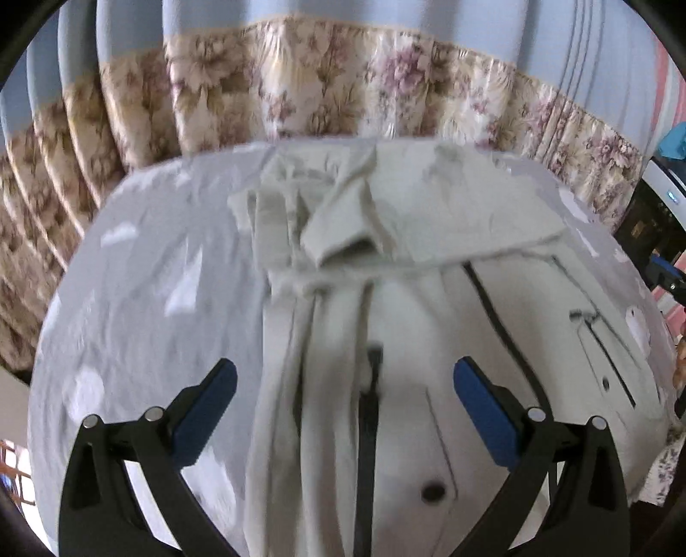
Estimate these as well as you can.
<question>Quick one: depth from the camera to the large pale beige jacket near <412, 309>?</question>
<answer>Estimated at 193 mm.</answer>
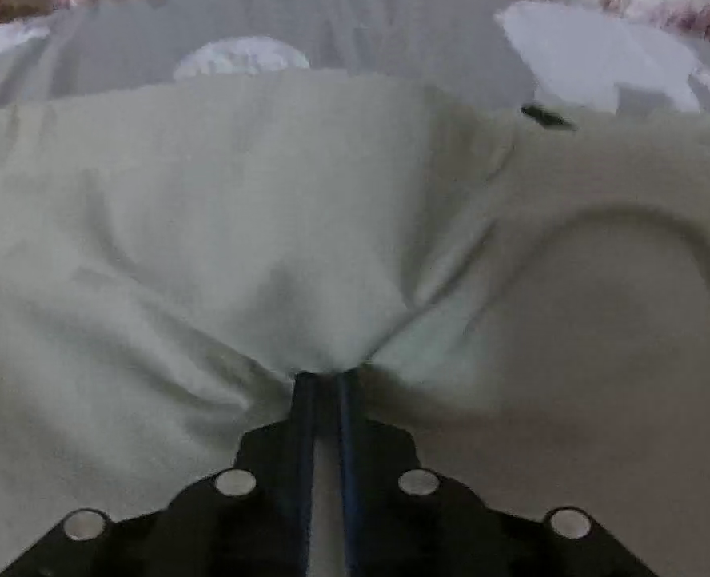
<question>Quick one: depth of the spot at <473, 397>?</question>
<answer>Estimated at 133 mm.</answer>
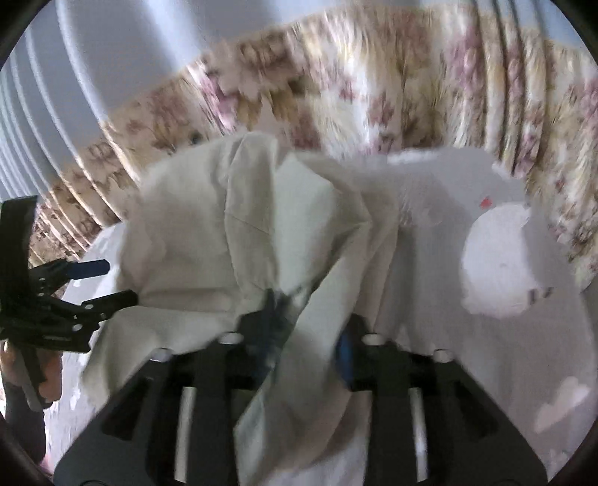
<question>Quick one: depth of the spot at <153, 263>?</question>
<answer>Estimated at 165 mm.</answer>
